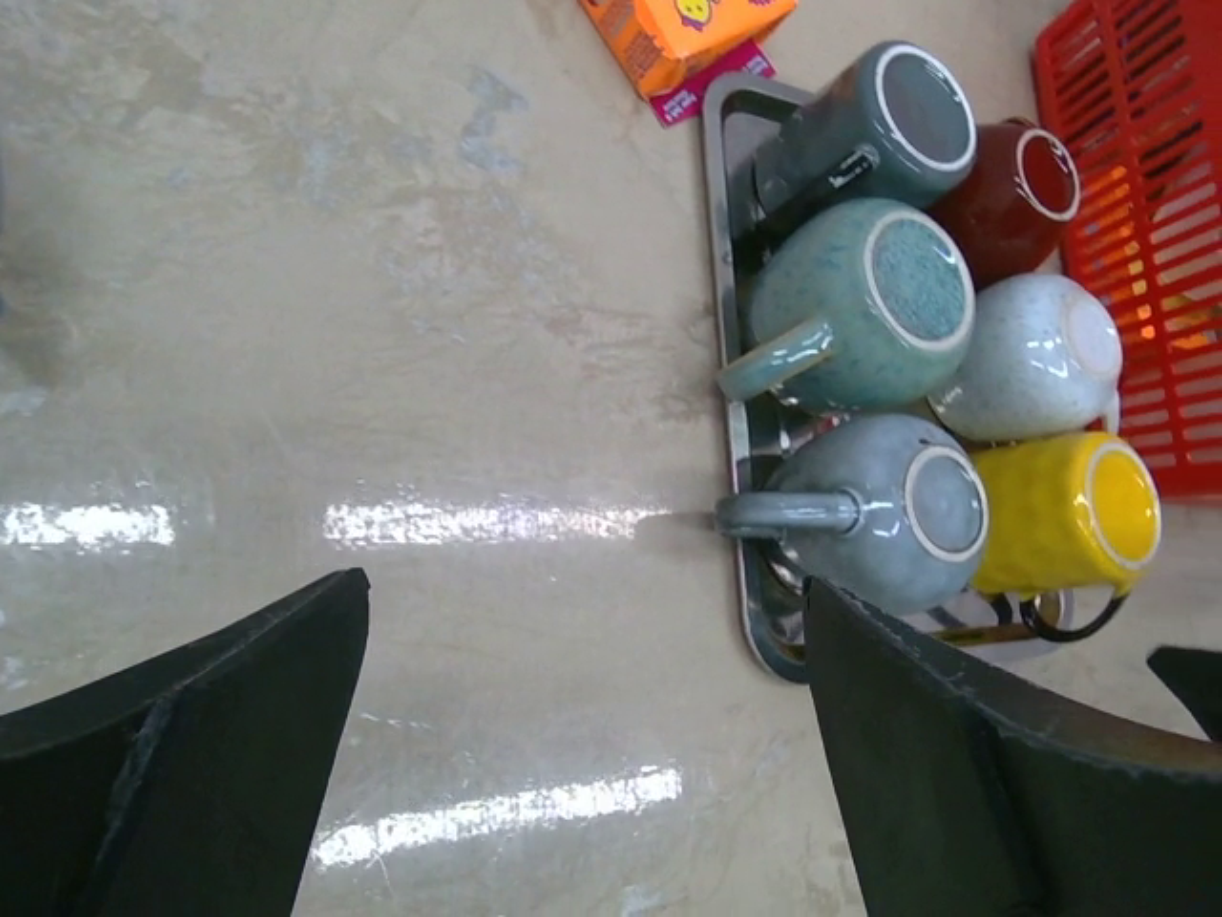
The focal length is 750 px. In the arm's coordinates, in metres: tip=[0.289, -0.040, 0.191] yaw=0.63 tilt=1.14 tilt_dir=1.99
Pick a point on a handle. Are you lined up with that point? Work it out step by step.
Handle: at (804, 344)
Going straight down, the gripper lands at: (415, 621)
Error right in the image: about 0.154 m
Error up in the image: about 0.124 m
Image right, in the arm's axes = (cos(yaw), sin(yaw)) = (cos(0.63), sin(0.63)) = (0.808, 0.589)
Image up, in the arm's axes = (-sin(yaw), cos(yaw)) = (-0.589, 0.808)
Move = error right * image right + error up * image up = 0.154 * (0.808, 0.589) + 0.124 * (-0.589, 0.808) = (0.051, 0.191) m
Target = tip + move = (0.289, -0.040) + (0.051, 0.191) = (0.340, 0.151) m
Length of the move = sqrt(0.051^2 + 0.191^2) = 0.198 m
Lined up (within 0.02 m)? 0.198 >= 0.02, so no
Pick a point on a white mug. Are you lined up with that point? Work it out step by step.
White mug: at (1037, 377)
Going straight down, the gripper lands at: (415, 621)
Error right in the image: about 0.303 m
Error up in the image: about 0.131 m
Image right, in the arm's axes = (cos(yaw), sin(yaw)) = (cos(0.63), sin(0.63)) = (0.808, 0.589)
Image up, in the arm's axes = (-sin(yaw), cos(yaw)) = (-0.589, 0.808)
Move = error right * image right + error up * image up = 0.303 * (0.808, 0.589) + 0.131 * (-0.589, 0.808) = (0.168, 0.284) m
Target = tip + move = (0.289, -0.040) + (0.168, 0.284) = (0.457, 0.244) m
Length of the move = sqrt(0.168^2 + 0.284^2) = 0.330 m
Lined up (within 0.02 m)? 0.330 >= 0.02, so no
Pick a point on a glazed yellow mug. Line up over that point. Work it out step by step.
Glazed yellow mug: at (1075, 511)
Going straight down, the gripper lands at: (415, 621)
Error right in the image: about 0.312 m
Error up in the image: about 0.057 m
Image right, in the arm's axes = (cos(yaw), sin(yaw)) = (cos(0.63), sin(0.63)) = (0.808, 0.589)
Image up, in the arm's axes = (-sin(yaw), cos(yaw)) = (-0.589, 0.808)
Move = error right * image right + error up * image up = 0.312 * (0.808, 0.589) + 0.057 * (-0.589, 0.808) = (0.219, 0.230) m
Target = tip + move = (0.289, -0.040) + (0.219, 0.230) = (0.508, 0.190) m
Length of the move = sqrt(0.219^2 + 0.230^2) = 0.318 m
Already lined up (within 0.02 m)? 0.318 >= 0.02, so no
